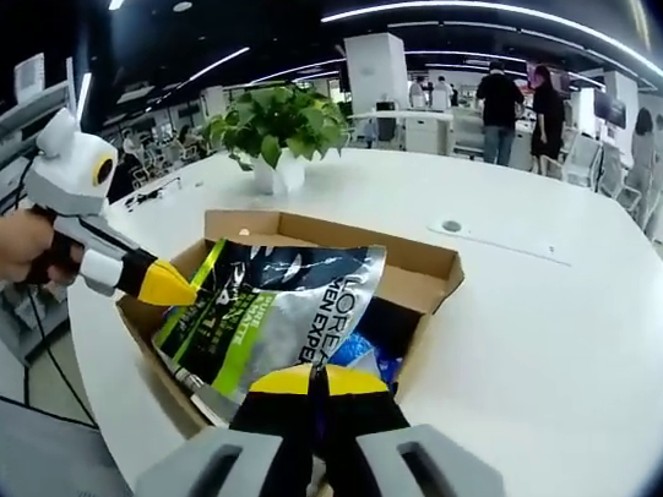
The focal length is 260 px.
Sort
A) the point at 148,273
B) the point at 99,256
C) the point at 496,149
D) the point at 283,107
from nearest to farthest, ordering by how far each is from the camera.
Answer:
the point at 99,256, the point at 148,273, the point at 283,107, the point at 496,149

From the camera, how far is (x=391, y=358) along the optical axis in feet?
0.661

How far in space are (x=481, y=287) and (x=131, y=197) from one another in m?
1.531

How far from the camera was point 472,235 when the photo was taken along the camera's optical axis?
16.41 inches

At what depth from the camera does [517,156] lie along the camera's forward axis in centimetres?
211.9

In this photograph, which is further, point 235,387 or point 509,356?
point 509,356

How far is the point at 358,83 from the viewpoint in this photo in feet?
14.960

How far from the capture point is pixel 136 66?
9.390ft

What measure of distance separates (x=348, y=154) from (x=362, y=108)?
15.053 feet

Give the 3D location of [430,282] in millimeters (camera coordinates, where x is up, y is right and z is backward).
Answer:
(-40, 120, -295)

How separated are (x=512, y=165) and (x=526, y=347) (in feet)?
9.295

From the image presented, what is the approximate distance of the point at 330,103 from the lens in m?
0.604

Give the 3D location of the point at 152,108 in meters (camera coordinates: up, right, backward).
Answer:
(3.579, -4.420, -4.611)

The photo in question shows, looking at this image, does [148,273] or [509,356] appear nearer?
[148,273]

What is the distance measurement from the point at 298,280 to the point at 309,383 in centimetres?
8.3

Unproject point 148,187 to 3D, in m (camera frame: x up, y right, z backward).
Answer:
(0.341, -0.996, -1.133)

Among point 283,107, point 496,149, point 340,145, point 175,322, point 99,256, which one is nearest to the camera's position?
point 99,256

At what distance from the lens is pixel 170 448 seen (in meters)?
0.157

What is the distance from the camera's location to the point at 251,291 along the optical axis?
0.568 ft

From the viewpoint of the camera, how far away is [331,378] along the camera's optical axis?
0.092 metres

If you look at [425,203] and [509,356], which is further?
[425,203]

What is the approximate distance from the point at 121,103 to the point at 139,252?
7174 millimetres

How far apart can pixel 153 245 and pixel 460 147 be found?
10.158 ft
